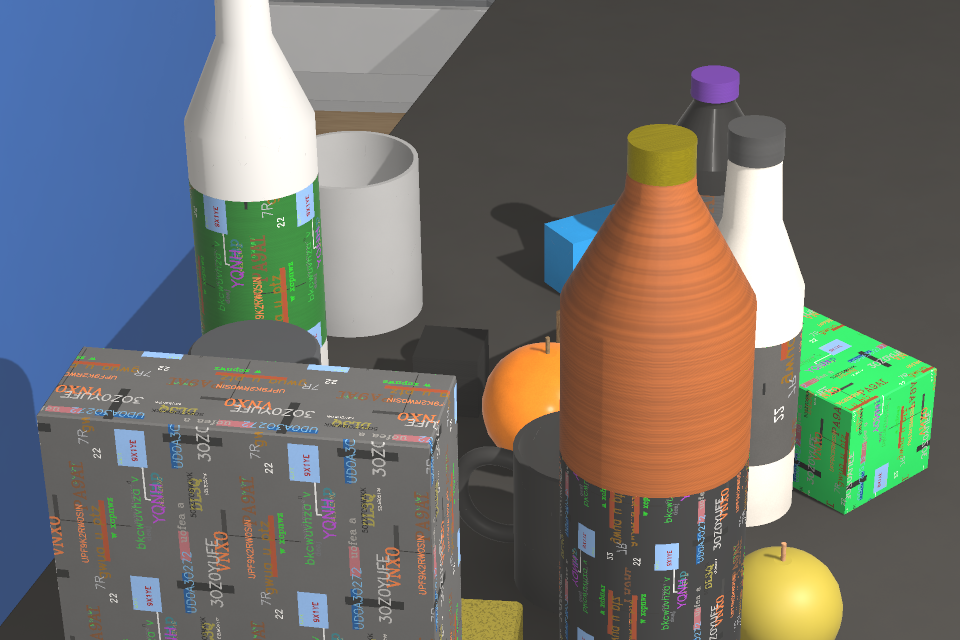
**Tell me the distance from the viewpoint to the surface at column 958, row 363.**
About 1.41 m.

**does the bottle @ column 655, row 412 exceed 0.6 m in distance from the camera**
Yep.

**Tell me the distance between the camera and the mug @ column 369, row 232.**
About 1.42 m.

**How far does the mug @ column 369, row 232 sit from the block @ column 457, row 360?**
About 0.12 m.

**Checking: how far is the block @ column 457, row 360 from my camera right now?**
About 1.34 m.

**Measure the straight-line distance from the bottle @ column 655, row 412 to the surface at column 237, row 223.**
About 0.39 m.

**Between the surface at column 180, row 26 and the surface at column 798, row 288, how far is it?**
About 1.14 m.

